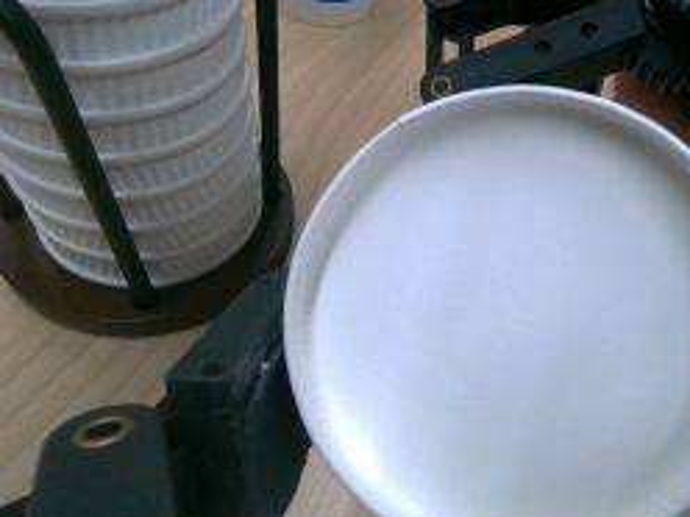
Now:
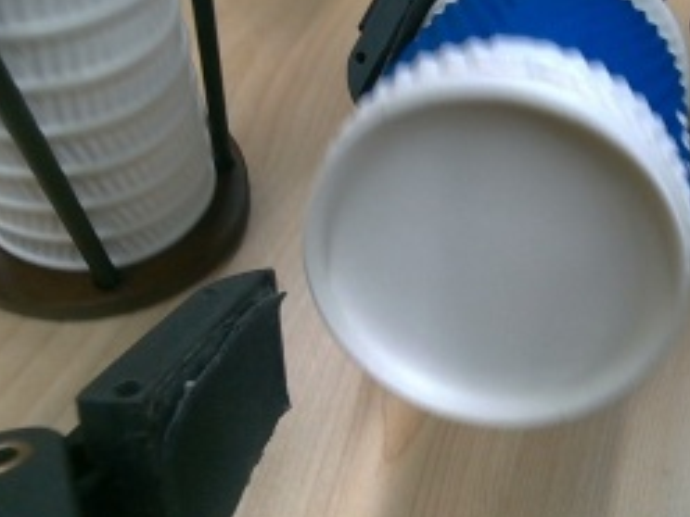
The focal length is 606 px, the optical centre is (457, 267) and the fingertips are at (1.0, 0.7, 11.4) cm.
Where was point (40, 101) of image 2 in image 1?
[101, 129]
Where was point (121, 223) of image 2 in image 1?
[164, 247]
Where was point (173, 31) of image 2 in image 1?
[236, 68]
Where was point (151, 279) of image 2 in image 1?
[187, 303]
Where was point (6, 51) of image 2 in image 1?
[75, 82]
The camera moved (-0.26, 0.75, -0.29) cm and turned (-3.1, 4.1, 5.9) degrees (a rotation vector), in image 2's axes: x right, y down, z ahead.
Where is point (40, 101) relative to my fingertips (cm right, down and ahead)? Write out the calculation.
Same point in image 1: (101, 129)
Lens distortion: small
Without the rotation = (101, 129) rotated by (3.1, -4.1, -5.9) degrees = (20, 129)
Disparity in y = 129 - 101 = 28 px
Pixels from centre = 129 - 267 = -138 px
Depth = (focal length * move down - pixels from centre * move ahead) / disparity = (606 * 0.75 - (-138) * (-0.29)) / 28 = (454.5 - 40.02) / 28 = 414.48 / 28 = 14.8 cm
Right of the camera = (x - centre x) * depth / focal length = (40 - 457) * 14.8 / 606 = -10.2 cm
Down from the camera = (y - centre y) * depth / focal length = (101 - 267) * 14.8 / 606 = -4.1 cm
From the fingertips = (right, down, depth) - fingertips = (-10.2, -4.1, 14.8) - (1.0, 0.7, 11.4) = (-11.2, -4.8, 3.4) cm
Between the fingers? no
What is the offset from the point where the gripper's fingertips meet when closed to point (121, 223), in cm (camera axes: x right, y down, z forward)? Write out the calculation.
Same point in image 1: (164, 247)
Lens distortion: small
Without the rotation = (164, 247) rotated by (3.1, -4.1, -5.9) degrees = (106, 247)
Disparity in y = 247 - 223 = 24 px
Pixels from centre = 247 - 267 = -20 px
Depth = (focal length * move down - pixels from centre * move ahead) / disparity = (606 * 0.75 - (-20) * (-0.29)) / 24 = (454.5 - 5.8) / 24 = 448.7 / 24 = 18.7 cm
Right of the camera = (x - centre x) * depth / focal length = (121 - 457) * 18.7 / 606 = -10.4 cm
Down from the camera = (y - centre y) * depth / focal length = (223 - 267) * 18.7 / 606 = -1.4 cm
From the fingertips = (right, down, depth) - fingertips = (-10.4, -1.4, 18.7) - (1.0, 0.7, 11.4) = (-11.4, -2.1, 7.3) cm
Between the fingers? no
